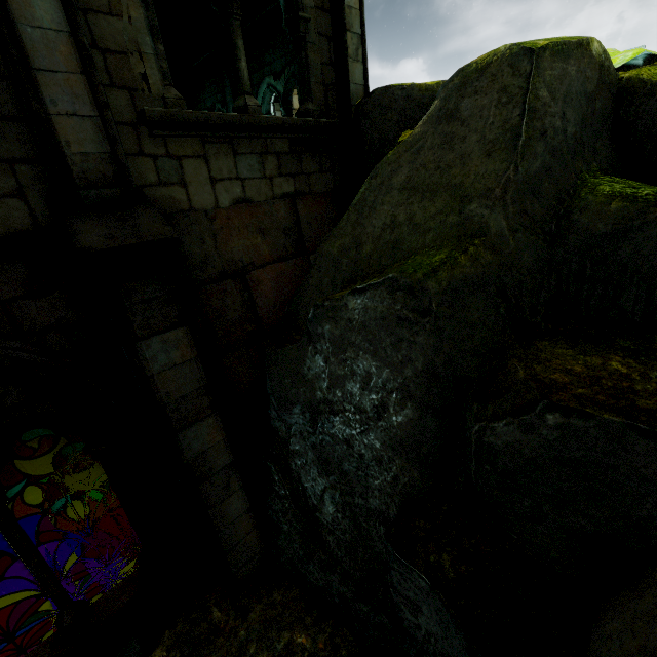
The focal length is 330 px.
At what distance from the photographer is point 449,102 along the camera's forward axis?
117 inches

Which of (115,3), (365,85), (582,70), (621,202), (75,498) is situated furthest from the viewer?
(75,498)

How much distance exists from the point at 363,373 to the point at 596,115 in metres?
2.92

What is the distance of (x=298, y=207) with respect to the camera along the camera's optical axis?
4.92m

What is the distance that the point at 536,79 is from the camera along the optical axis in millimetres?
2506

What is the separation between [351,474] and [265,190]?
3741mm

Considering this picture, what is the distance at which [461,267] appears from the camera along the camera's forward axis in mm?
2578

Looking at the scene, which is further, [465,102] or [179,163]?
[179,163]

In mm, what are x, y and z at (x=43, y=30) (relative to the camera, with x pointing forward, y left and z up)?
(2602, 2256, 2362)

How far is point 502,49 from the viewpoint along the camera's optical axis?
2.65 meters

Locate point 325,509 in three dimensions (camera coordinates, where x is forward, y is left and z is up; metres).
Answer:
(3.95, 0.03, -2.18)

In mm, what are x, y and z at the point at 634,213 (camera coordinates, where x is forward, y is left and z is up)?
(2330, -2174, 819)

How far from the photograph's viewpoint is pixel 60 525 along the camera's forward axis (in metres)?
6.29

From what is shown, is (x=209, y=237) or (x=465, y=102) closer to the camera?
(x=465, y=102)

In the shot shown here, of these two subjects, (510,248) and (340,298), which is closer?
(510,248)

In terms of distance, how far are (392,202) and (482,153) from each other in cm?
93

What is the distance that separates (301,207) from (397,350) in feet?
10.2

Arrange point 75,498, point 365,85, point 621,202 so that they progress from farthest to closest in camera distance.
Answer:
point 75,498
point 365,85
point 621,202

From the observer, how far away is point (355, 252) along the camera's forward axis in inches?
149

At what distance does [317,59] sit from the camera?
15.2ft

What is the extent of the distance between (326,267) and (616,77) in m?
3.13

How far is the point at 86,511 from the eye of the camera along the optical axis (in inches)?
256

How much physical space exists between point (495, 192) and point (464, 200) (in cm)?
24
